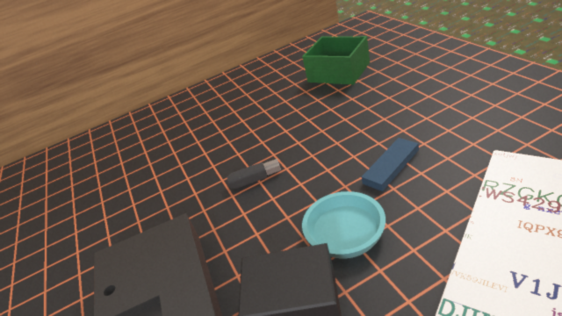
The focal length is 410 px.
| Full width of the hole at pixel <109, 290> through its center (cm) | 0.9 centimetres |
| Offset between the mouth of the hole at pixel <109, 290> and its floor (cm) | 0.7 centimetres |
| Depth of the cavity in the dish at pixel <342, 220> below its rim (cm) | 1.0 centimetres |
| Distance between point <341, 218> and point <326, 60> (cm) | 24.2 centimetres |
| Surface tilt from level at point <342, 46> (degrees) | 90 degrees |
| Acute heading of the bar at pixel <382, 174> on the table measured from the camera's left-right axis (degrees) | 47 degrees |
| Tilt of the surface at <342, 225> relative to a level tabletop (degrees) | 0 degrees |
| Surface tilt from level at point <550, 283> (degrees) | 0 degrees |
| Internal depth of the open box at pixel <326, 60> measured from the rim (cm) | 3.5 centimetres |
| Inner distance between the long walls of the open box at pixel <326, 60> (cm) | 5.3 centimetres |
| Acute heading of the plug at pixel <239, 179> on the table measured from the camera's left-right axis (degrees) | 16 degrees |
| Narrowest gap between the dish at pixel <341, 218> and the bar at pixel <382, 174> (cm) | 2.1 centimetres |
